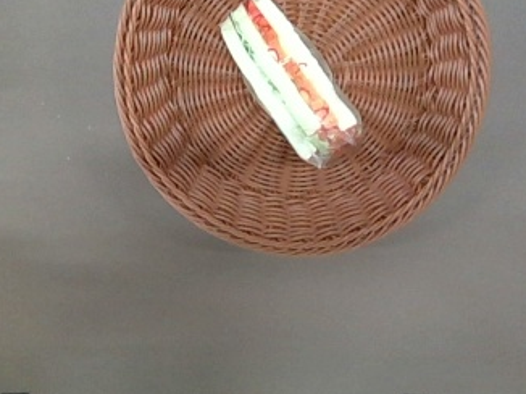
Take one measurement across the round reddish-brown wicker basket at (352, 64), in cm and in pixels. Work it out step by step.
Actual size ≈ 28.7 cm
Edges: (115, 64), (488, 64)
Size in the image = 488 − 115 = 373 px
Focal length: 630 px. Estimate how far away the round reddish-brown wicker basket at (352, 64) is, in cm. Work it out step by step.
Depth = focal length × actual size ÷ size in the image = 630 × 28.7 ÷ 373 = 48.5 cm
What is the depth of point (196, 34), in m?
0.518
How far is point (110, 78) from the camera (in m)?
0.545
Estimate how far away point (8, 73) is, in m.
0.546
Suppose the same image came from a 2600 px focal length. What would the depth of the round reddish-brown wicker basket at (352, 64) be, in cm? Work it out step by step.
Depth = focal length × actual size ÷ size in the image = 2600 × 28.7 ÷ 373 = 200.1 cm
